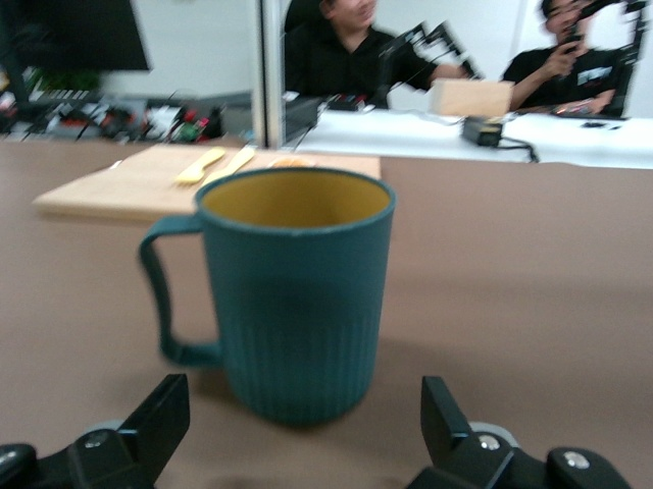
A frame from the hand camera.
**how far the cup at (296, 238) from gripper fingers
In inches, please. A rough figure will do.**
3

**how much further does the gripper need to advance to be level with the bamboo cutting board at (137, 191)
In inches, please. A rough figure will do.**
10

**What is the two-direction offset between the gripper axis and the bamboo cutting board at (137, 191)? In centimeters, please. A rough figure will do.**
left: 19; up: 10

